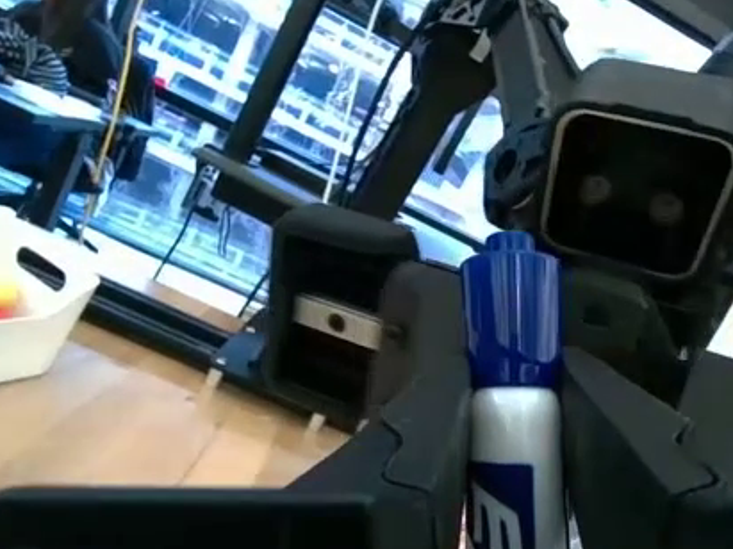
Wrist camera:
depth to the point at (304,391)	7 inches
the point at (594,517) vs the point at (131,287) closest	the point at (594,517)
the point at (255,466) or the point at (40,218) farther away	the point at (40,218)
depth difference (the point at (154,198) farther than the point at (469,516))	113 inches
